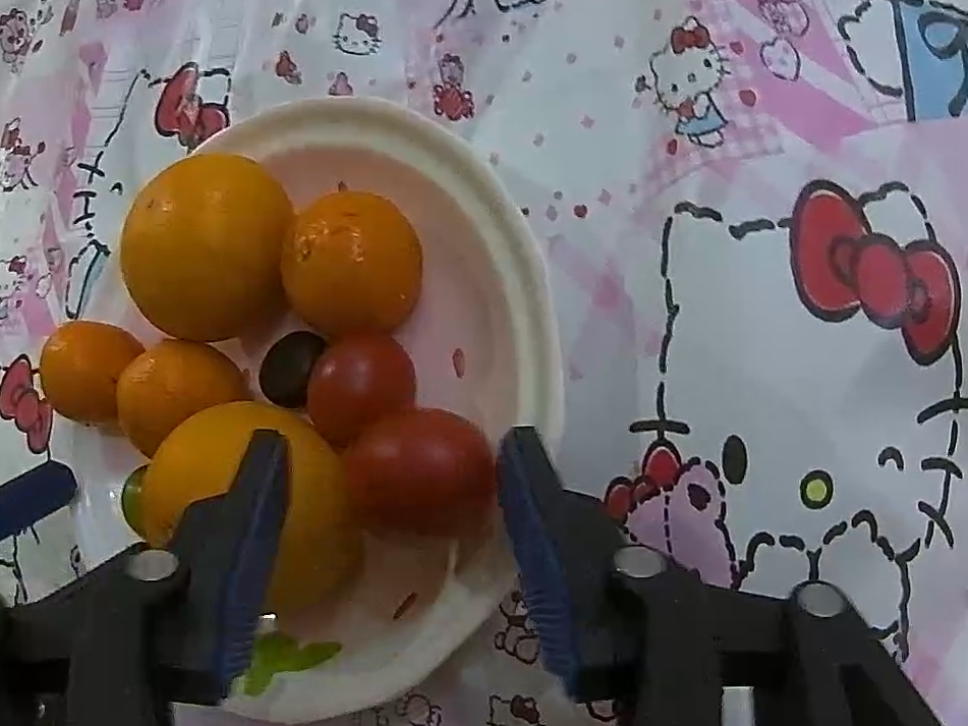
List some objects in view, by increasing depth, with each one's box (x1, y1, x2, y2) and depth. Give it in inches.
- orange fruit: [123, 401, 361, 612], 5.9 in
- red tomato: [306, 335, 416, 446], 6.5 in
- white plate: [69, 98, 564, 723], 6.7 in
- orange fruit: [281, 190, 422, 338], 6.7 in
- orange fruit: [118, 154, 293, 342], 7.1 in
- orange fruit: [114, 339, 248, 456], 7.3 in
- small dark fruit: [259, 330, 327, 409], 7.6 in
- orange fruit: [39, 320, 145, 425], 7.8 in

